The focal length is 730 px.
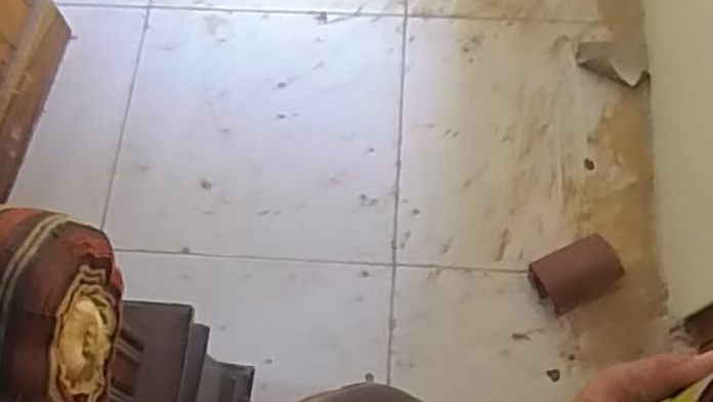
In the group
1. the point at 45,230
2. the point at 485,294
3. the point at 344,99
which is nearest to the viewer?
the point at 45,230

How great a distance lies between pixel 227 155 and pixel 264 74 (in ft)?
0.436

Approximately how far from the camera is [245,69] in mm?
1058

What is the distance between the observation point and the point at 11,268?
358mm

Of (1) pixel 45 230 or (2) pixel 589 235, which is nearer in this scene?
(1) pixel 45 230

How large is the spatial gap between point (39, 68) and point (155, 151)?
190mm

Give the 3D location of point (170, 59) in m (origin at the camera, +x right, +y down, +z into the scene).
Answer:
(-0.273, -0.207, 1.068)

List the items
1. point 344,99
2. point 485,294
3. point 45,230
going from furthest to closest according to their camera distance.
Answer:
point 344,99 → point 485,294 → point 45,230

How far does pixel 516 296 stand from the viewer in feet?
2.992

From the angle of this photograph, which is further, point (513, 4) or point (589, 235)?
point (513, 4)

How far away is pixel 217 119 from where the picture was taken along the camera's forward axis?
3.354ft

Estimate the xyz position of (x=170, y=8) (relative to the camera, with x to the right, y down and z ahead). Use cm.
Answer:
(-27.6, -28.6, 108.2)

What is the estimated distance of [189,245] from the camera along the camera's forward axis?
948 millimetres

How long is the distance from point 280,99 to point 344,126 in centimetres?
10.1

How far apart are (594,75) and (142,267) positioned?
0.664m

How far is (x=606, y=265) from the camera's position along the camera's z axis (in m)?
0.879

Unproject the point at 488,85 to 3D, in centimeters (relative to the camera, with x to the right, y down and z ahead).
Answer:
(18.3, -16.0, 101.3)

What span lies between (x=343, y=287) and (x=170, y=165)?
0.974 ft

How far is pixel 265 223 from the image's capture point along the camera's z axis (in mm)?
958

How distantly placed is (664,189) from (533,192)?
6.42 inches

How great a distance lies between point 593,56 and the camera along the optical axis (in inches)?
40.28

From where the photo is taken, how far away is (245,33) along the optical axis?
3.557ft
